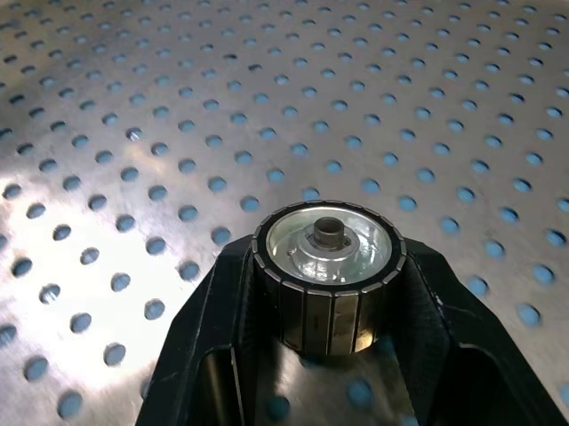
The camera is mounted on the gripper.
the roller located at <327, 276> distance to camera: 79 mm
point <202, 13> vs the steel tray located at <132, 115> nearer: The steel tray located at <132, 115>
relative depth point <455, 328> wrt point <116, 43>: -125 mm
